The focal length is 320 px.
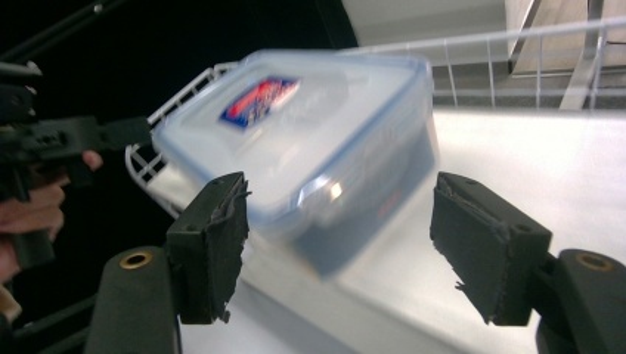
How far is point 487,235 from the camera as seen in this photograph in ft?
0.250

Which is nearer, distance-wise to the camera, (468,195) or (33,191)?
(468,195)

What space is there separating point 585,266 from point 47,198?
36.3cm

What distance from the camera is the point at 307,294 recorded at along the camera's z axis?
409mm

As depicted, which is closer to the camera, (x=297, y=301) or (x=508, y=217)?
(x=508, y=217)

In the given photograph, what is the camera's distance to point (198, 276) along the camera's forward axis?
0.236 ft

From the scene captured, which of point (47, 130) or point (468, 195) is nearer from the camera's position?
point (468, 195)

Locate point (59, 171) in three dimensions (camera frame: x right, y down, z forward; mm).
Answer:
(-226, -4, 284)

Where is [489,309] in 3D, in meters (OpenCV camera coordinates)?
(0.043, 0.032, 0.077)

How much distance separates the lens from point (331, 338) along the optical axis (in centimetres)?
35.9

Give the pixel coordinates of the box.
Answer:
[310, 155]

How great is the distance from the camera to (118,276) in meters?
0.062

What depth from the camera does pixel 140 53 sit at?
104.7 centimetres

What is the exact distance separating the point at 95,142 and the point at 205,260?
0.197 m

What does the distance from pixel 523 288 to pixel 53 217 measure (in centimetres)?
35.7

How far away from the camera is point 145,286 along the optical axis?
0.197 ft

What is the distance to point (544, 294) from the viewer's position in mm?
68
